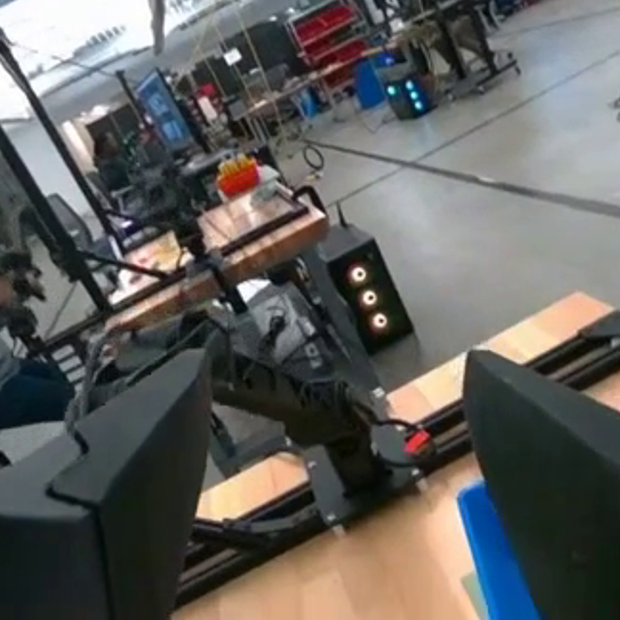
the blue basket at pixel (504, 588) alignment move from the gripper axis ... Right: 10.9 centimetres, down: 22.7 centimetres.
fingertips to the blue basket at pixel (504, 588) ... 29.9 centimetres.
